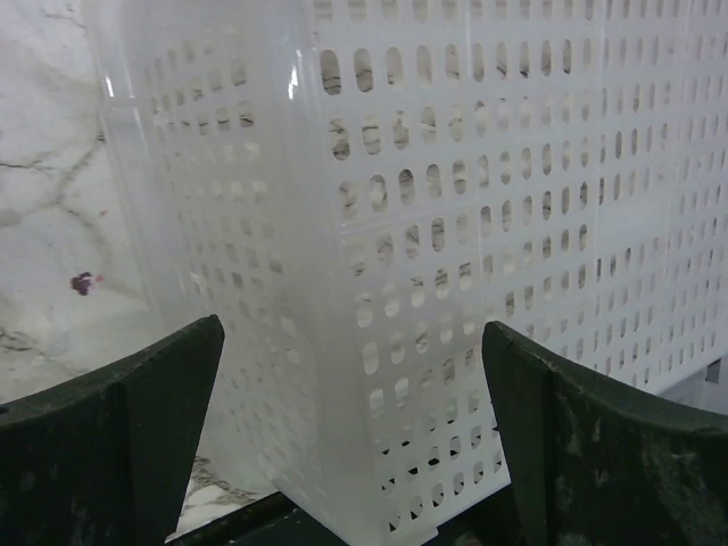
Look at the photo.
<question>Looking from the camera, how much further away is pixel (567, 49) than pixel (59, 423)? Tell me briefly.</question>
<answer>How much farther pixel (567, 49) is than pixel (59, 423) from the camera: 7.2 cm.</answer>
<question>Looking from the camera, how much further away is pixel (688, 164) than pixel (388, 304)? Tell me briefly.</question>
<answer>How much farther pixel (688, 164) is than pixel (388, 304) from the camera: 6.1 cm.</answer>
<question>Say how far pixel (388, 304) is from pixel (378, 275). Tell me briefly.</question>
<answer>The segment joining pixel (388, 304) and pixel (378, 275) has a length of 1.0 cm.</answer>
<question>Check: pixel (383, 270) nearer than 7 cm to camera? Write 1 for yes and 0 for no.</question>
<answer>0</answer>
<question>Can you measure pixel (688, 164) to pixel (383, 270)? Tell me briefly.</question>
<answer>Straight-line distance, pixel (688, 164) to pixel (383, 270): 15.8 cm.</answer>
